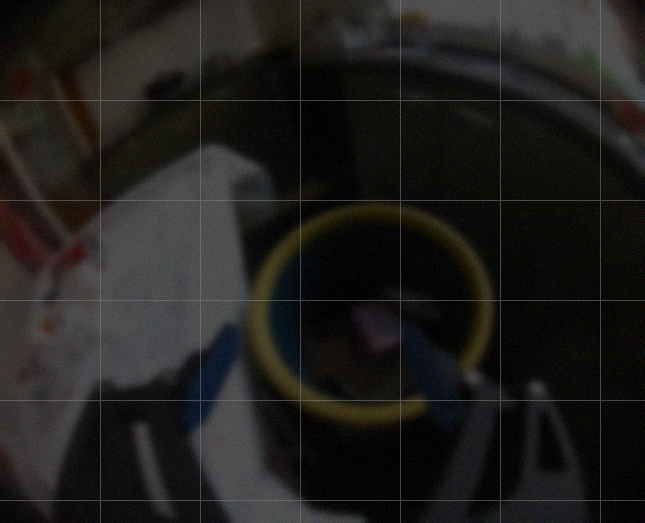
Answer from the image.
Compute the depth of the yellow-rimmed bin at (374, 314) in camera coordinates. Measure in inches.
12.3 in
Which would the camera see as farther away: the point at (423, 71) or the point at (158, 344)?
The point at (423, 71)
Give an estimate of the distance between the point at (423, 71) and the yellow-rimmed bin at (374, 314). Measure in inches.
19.3 in
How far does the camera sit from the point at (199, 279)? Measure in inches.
8.4 in
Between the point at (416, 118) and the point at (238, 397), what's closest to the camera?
The point at (238, 397)
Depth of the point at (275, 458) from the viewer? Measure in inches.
24.0 in
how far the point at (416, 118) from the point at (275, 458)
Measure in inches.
41.4 in
